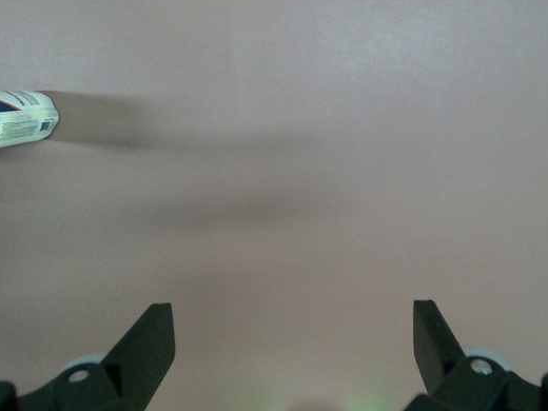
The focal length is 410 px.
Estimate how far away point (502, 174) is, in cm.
62.5
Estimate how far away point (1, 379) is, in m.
0.682
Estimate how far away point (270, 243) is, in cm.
64.4
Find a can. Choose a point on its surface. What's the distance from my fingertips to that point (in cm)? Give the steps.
Where the fingertips would meet: at (293, 308), depth ≈ 16.4 cm
Can: at (17, 116), depth ≈ 50.9 cm
Forward = object depth − fingertip depth = 50.9 − 16.4 = 34.5 cm
Right of the fingertips ≈ -37.2 cm
Down from the fingertips ≈ -11.4 cm
Total distance = √(forward² + right² + down²) = √(34.5² + (-37.2)² + (-11.4)²) = 52.0 cm
